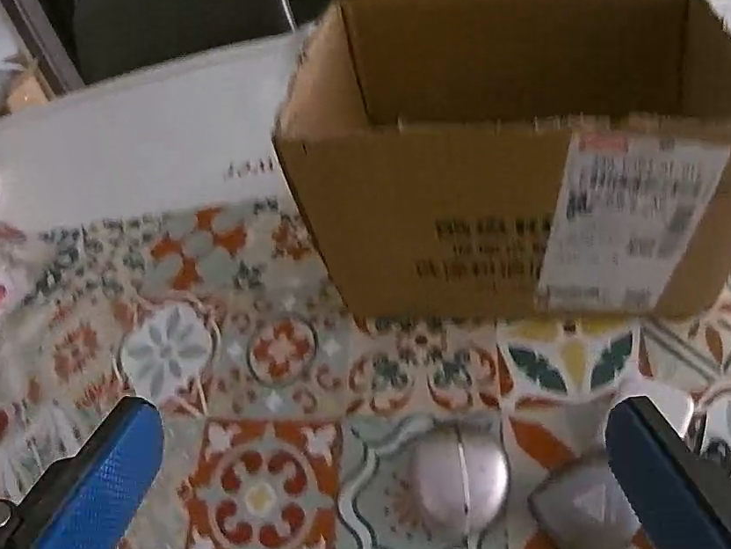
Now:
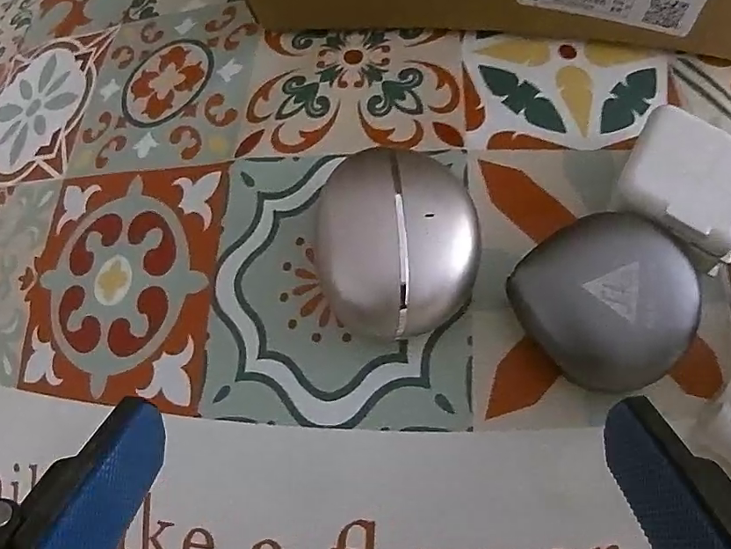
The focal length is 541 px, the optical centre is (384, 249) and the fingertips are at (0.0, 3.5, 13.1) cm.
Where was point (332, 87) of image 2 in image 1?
[408, 366]
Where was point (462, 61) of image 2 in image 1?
[497, 343]
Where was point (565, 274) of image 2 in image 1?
[563, 494]
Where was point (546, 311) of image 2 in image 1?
[552, 517]
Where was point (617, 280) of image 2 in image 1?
[593, 496]
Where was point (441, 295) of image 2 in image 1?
[488, 509]
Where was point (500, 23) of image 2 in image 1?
[522, 314]
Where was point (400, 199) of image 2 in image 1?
[462, 454]
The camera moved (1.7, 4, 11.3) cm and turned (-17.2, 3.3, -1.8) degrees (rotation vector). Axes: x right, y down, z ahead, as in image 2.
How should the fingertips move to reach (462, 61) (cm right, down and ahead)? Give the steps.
Same point in image 1: (497, 343)
Lens distortion: too large to triangulate
Depth by eye ≈ 21.8 cm
Right of the camera ≈ 3.3 cm
Down from the camera ≈ -8.0 cm
Offset = (right, down, depth) - fingertips = (3.3, -8.0, 21.8) - (0.0, 3.5, 13.1) = (3.3, -11.5, 8.7) cm
Would the fingertips close on that exact spot? no
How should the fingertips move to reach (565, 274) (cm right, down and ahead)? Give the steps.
Same point in image 1: (563, 494)
Lens distortion: too large to triangulate
Depth by eye ≈ 15.0 cm
Right of the camera ≈ 5.2 cm
Down from the camera ≈ 0.7 cm
Offset = (right, down, depth) - fingertips = (5.2, 0.7, 15.0) - (0.0, 3.5, 13.1) = (5.2, -2.8, 1.9) cm
Would the fingertips close on that exact spot? no
